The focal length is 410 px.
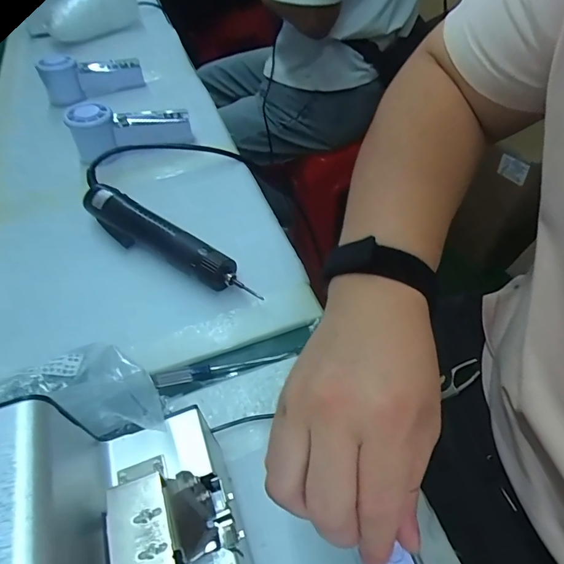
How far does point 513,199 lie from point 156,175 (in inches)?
16.09

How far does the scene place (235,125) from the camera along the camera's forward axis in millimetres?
823

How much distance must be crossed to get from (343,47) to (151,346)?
25.20 inches

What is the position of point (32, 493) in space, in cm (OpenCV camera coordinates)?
(-9.4, 8.0, 15.6)

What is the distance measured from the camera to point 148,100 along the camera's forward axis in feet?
2.343

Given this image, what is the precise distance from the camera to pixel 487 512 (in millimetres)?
309

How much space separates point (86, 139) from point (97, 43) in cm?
51.4

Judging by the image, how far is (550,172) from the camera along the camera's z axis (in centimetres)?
26.7

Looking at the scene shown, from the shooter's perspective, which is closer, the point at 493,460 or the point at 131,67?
the point at 493,460

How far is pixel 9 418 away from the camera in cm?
17.3

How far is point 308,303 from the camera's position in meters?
0.372

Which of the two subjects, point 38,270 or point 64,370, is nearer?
point 64,370

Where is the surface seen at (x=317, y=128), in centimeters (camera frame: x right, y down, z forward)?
(7.2, -31.3, 84.1)

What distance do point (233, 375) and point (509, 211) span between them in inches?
12.64

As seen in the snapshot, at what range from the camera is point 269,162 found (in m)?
0.872

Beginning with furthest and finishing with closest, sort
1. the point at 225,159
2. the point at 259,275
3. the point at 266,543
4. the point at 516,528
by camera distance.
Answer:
the point at 225,159, the point at 259,275, the point at 516,528, the point at 266,543

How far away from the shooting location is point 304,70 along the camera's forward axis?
78.9 centimetres

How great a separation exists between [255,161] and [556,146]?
67.1cm

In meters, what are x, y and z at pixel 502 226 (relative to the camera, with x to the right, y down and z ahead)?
(0.229, -0.058, 0.427)

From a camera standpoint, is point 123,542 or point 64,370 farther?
point 64,370

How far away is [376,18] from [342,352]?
2.301 feet

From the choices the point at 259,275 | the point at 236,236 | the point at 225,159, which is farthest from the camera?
the point at 225,159

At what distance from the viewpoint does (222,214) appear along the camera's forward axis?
0.501m
